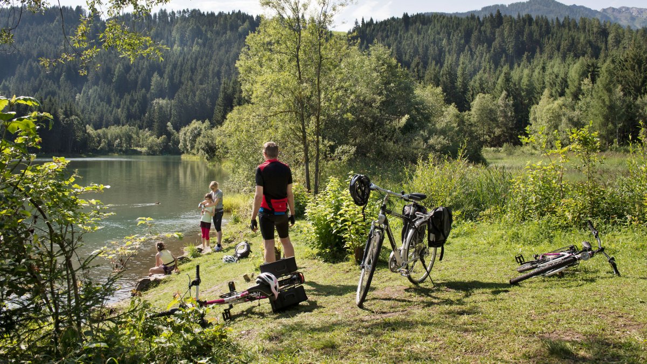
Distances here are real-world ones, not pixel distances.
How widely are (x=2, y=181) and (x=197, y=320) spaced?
194 centimetres

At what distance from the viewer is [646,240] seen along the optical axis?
661 cm

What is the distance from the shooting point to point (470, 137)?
46406mm

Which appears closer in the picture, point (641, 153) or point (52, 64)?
point (52, 64)

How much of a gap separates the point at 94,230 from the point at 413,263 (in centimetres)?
381

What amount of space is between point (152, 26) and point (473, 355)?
6644 mm

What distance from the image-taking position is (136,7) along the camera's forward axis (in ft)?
20.2

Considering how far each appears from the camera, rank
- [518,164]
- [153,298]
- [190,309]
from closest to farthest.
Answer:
[190,309]
[153,298]
[518,164]

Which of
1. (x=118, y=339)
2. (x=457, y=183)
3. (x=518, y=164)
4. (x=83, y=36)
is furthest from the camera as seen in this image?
(x=518, y=164)

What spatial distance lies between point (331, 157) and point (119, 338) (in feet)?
62.9

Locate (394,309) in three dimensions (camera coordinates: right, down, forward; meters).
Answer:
(0.81, 1.44, 4.65)

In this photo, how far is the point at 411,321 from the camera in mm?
4168

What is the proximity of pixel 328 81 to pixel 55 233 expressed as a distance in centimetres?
1504

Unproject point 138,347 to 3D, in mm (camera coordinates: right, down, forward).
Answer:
(-1501, 1341, 3330)

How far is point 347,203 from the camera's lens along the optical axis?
7605mm

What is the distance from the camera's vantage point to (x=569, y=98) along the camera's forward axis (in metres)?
68.7

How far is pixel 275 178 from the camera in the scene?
20.4 ft

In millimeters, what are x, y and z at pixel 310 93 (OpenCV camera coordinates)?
(-542, -3650, 16859)

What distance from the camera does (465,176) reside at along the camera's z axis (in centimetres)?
1217

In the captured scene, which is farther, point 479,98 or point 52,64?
point 479,98

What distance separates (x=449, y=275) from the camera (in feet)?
20.1

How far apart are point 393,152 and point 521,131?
2397 inches

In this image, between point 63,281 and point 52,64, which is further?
point 52,64
